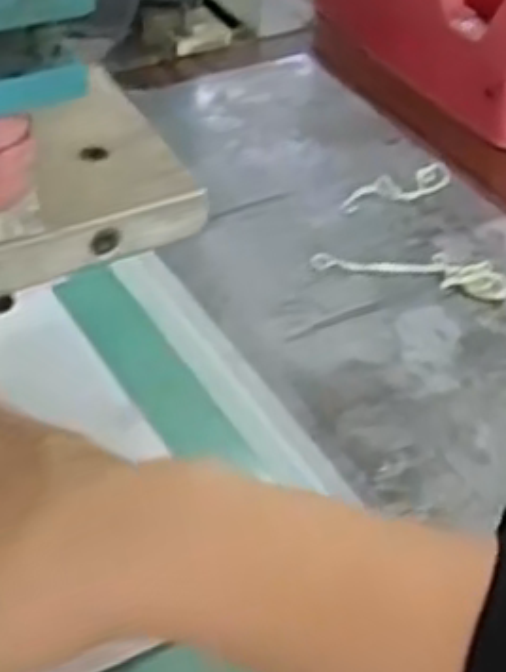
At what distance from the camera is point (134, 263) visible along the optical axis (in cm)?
52.6

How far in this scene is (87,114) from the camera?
0.426 metres

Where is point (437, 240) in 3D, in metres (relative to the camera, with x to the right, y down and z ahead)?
(0.089, -0.047, 0.562)

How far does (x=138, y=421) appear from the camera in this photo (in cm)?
46.4

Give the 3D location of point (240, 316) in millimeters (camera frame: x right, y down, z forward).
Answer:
(-5, -9, 511)

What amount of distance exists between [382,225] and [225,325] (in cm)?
10.8

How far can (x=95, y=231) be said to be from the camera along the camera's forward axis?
0.387 metres

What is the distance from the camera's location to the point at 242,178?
591 mm

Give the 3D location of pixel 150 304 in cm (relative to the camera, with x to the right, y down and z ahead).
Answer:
(-4.5, -1.4, 51.0)

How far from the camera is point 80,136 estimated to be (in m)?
0.417

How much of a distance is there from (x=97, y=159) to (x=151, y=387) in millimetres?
108

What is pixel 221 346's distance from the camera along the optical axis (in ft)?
1.629

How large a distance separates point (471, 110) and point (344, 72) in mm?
105

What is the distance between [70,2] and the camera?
1.061 feet

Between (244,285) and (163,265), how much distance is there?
0.125 ft

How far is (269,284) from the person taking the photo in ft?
1.730
